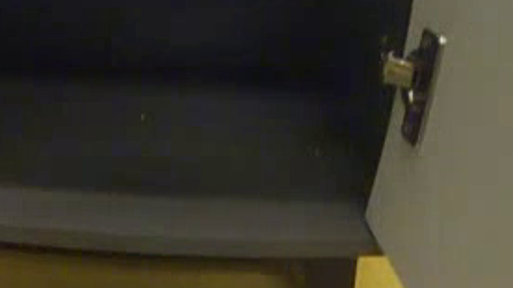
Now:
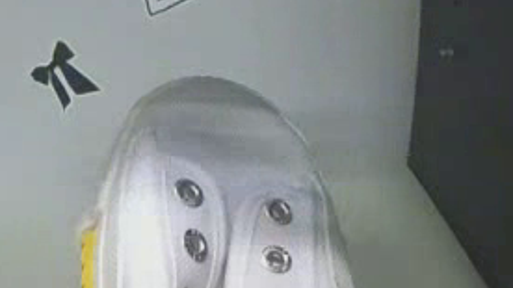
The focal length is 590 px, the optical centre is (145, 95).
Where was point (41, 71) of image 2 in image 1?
out of view
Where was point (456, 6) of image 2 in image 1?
out of view
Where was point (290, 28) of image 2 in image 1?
out of view
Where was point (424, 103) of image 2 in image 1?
out of view
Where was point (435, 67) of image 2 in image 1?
out of view
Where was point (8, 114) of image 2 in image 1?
out of view
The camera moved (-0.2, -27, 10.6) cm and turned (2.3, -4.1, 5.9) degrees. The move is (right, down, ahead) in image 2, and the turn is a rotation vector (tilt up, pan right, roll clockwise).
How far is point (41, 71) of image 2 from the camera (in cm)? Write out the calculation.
Same point in image 1: out of view, so can't triangulate
Depth ≈ 39.3 cm
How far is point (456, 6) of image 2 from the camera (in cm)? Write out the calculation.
Same point in image 1: out of view, so can't triangulate
Depth ≈ 29.1 cm
